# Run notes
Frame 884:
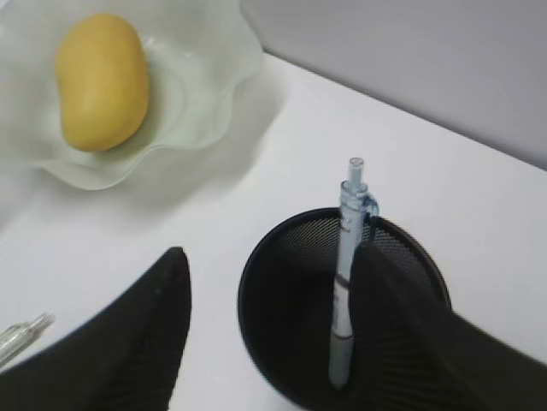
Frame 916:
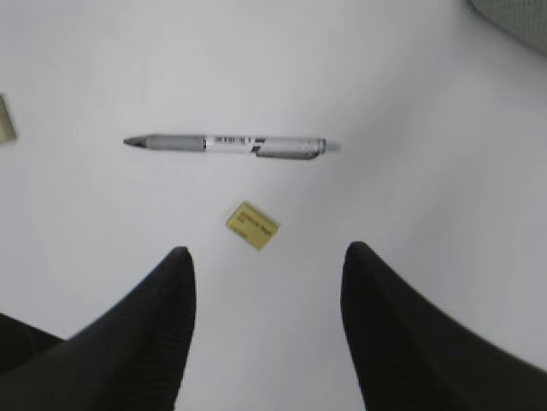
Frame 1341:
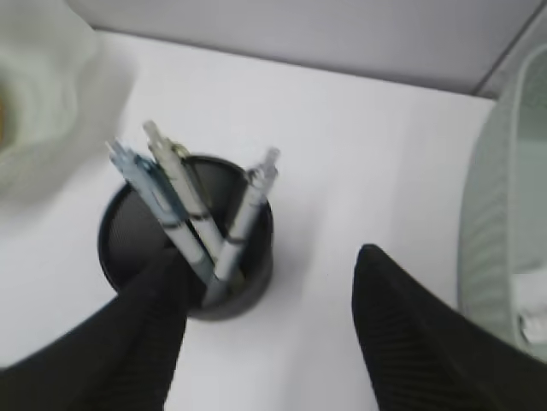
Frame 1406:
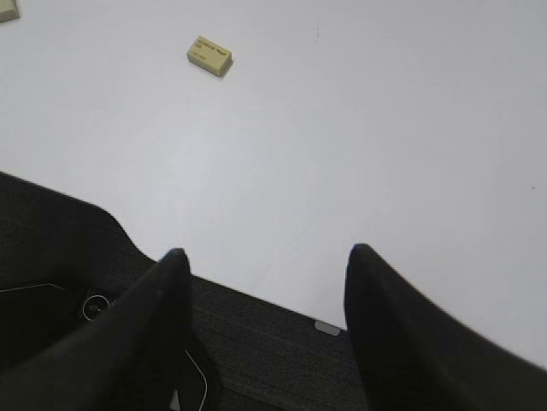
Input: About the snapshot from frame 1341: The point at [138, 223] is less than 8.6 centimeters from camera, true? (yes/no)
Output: no
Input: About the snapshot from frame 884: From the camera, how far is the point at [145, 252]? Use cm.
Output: 27.1 centimeters
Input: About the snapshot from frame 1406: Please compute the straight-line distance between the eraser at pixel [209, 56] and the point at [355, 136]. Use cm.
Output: 13.8 centimeters
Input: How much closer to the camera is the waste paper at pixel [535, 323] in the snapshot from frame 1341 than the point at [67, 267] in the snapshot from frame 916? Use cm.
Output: 4.1 centimeters
